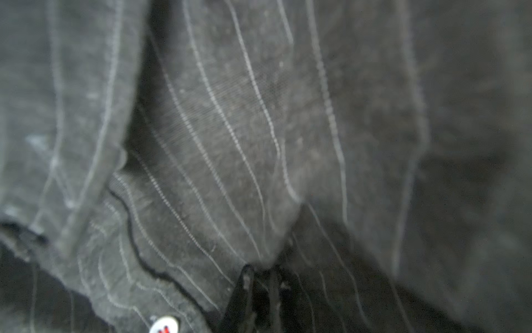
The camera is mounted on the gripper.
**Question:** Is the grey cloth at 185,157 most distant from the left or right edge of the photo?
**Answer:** right

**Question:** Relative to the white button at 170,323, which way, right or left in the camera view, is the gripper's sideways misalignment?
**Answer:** right

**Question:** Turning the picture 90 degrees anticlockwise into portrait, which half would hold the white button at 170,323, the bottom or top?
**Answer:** bottom

